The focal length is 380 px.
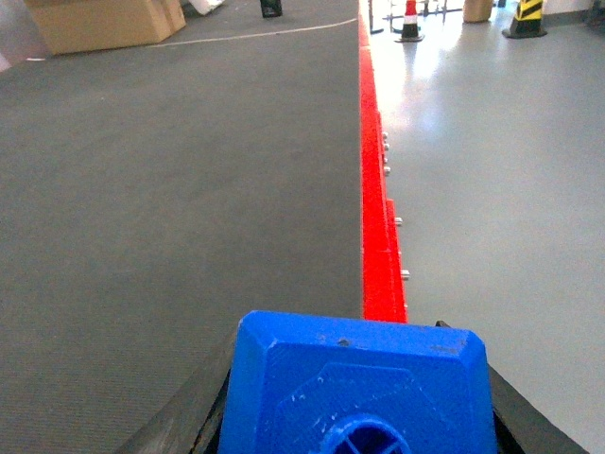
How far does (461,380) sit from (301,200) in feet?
1.459

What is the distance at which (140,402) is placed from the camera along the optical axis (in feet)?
1.004

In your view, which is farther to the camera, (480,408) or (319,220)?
(319,220)

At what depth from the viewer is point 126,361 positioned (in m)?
0.338

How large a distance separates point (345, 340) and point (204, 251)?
0.399m

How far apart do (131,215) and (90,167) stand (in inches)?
8.40

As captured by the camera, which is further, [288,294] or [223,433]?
[288,294]

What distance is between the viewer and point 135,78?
3.458 ft

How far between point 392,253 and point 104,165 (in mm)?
533

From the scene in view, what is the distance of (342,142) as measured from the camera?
0.615 metres

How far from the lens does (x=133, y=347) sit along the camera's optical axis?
13.72 inches

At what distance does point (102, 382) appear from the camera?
1.065 ft

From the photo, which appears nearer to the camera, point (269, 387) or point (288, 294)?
point (269, 387)

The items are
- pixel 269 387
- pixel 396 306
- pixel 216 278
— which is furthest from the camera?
pixel 216 278

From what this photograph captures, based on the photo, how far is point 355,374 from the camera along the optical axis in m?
0.063

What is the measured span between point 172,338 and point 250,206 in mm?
208

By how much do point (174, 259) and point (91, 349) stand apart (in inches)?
4.89

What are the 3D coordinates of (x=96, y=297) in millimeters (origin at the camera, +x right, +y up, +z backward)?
(-227, -66, -405)

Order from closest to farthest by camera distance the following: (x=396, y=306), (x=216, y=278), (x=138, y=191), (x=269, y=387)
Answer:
(x=269, y=387), (x=396, y=306), (x=216, y=278), (x=138, y=191)

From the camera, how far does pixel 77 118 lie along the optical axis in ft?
2.848

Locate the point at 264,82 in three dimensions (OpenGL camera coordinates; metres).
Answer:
(-0.109, 0.362, -0.899)

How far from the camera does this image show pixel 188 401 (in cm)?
6.8

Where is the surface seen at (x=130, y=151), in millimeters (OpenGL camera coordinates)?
(-324, 152, -688)
